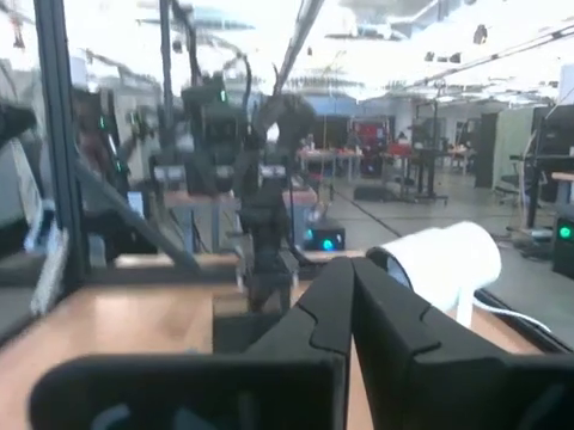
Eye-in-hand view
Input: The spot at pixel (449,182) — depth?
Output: around 461.1 cm
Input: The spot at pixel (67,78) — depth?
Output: around 70.7 cm
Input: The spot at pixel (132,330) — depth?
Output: around 58.4 cm
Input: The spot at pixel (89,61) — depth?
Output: around 407.1 cm
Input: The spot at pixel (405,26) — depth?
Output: around 438.8 cm
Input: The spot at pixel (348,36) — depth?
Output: around 446.3 cm
